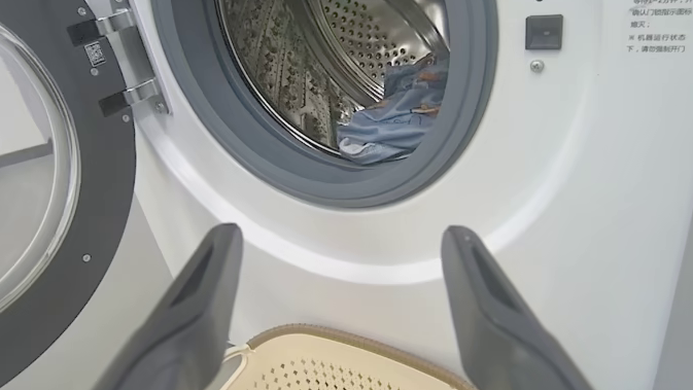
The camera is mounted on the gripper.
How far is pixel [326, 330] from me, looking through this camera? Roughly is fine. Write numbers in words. Fifty-six centimetres.
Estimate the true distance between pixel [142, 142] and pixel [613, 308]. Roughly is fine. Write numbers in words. Forty-nine centimetres.
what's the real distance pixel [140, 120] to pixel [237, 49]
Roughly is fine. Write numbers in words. Thirteen centimetres.
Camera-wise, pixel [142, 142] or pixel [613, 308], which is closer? Pixel [613, 308].
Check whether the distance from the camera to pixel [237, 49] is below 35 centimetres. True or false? False.
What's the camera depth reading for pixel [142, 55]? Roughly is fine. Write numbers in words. Forty-nine centimetres.
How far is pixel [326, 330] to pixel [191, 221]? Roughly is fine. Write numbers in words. Twenty centimetres.
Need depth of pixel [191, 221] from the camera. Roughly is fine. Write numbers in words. Sixty centimetres.
